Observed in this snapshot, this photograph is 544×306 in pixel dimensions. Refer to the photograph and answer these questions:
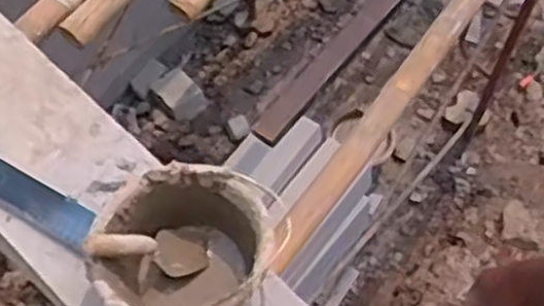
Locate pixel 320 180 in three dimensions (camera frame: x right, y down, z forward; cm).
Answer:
(10.9, 6.2, 178.9)

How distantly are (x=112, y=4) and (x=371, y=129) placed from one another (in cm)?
72.7

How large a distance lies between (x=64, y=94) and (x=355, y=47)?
698 millimetres

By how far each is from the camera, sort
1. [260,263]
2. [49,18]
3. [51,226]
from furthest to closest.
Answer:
1. [49,18]
2. [51,226]
3. [260,263]

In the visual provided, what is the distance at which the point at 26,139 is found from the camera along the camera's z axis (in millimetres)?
1736

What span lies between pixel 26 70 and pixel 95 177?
31.6 centimetres

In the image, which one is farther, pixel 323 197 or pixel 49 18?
pixel 49 18

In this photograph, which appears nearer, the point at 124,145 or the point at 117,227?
the point at 117,227

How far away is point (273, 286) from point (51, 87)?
26.25 inches

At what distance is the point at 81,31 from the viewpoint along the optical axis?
203.7 cm

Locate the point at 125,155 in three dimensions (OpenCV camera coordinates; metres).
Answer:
(-0.303, 0.004, 1.710)

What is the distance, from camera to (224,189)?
1452mm

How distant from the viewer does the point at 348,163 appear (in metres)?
1.786

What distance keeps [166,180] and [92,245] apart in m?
0.171

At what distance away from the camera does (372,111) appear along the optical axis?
185.4 cm

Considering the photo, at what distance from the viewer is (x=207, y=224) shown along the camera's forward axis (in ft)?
5.037

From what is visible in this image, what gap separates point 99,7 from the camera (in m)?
2.020

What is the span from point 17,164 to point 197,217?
1.448 ft

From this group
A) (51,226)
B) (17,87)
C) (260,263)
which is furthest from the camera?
(17,87)

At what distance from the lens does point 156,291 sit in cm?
151.4

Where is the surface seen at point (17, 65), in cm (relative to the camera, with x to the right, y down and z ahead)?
(-55.6, -19.3, 181.4)

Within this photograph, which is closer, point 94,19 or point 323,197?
point 323,197

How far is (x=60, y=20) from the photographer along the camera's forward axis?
6.560 feet
